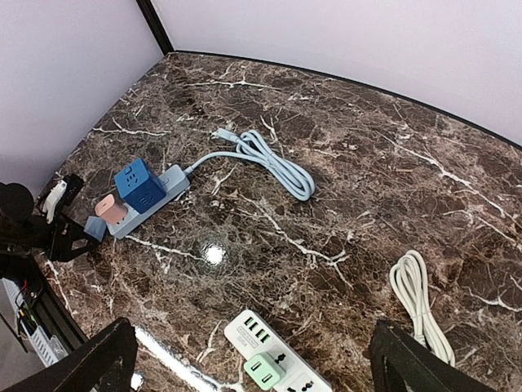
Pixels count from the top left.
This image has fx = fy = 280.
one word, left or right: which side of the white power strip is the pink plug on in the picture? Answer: Left
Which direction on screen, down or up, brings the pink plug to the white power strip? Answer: Down
